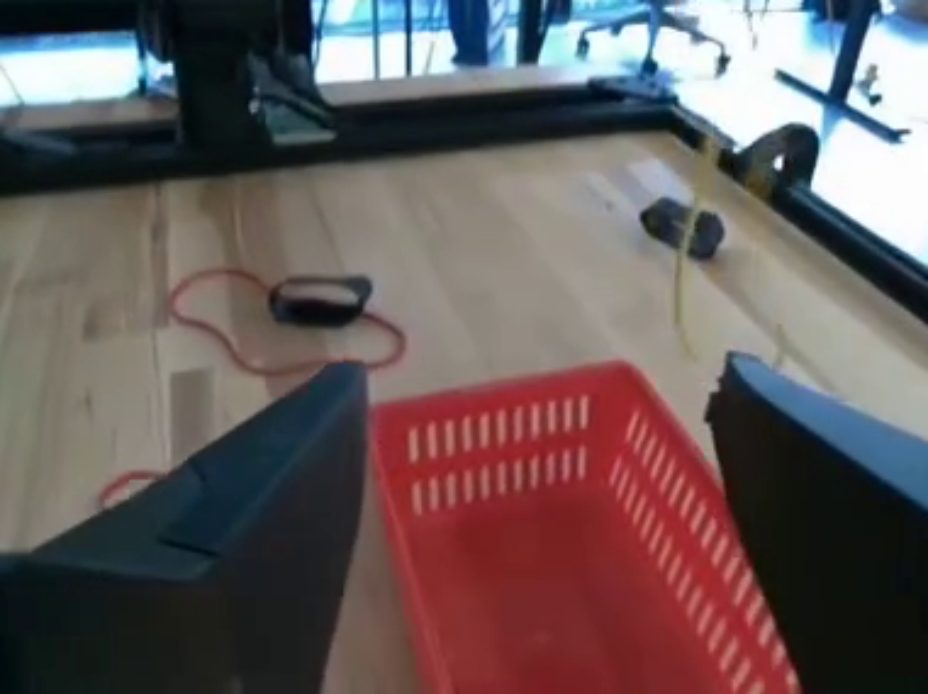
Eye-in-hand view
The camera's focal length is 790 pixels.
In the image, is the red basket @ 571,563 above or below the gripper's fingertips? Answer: below
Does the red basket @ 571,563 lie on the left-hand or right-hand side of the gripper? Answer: right
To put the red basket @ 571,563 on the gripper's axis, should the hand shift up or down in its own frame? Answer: down
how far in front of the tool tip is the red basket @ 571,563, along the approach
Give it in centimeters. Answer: 14.6 centimeters
